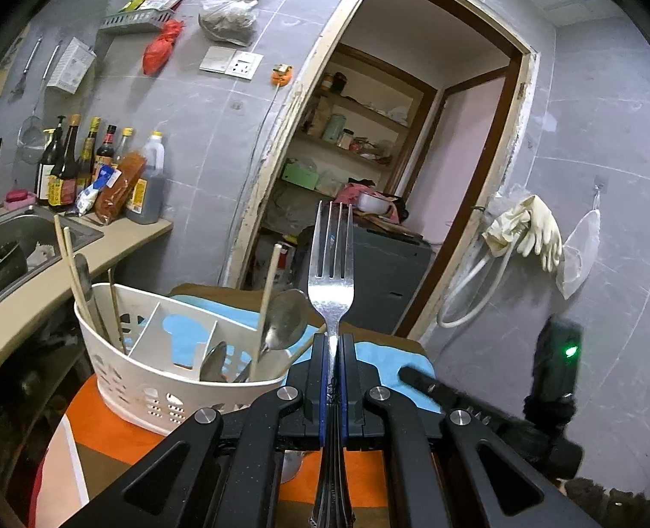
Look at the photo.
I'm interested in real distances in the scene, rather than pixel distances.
From the spot at (349,393) to the spot at (119,163) it is 80.7 cm.
Checking the spot at (119,163) against the spot at (349,393), the one with less depth is the spot at (349,393).
In camera coordinates, the spot at (163,290) has a depth of 76.0 cm.
In this image, the depth of the spot at (281,181) is roughly 190.0 cm.
The spot at (394,387) appears at a camera distance of 39.8 cm.
The spot at (239,230) has a depth from the camera of 74.2 cm.
The vector from the spot at (239,230) to the spot at (129,316) has a length of 57.4 cm.
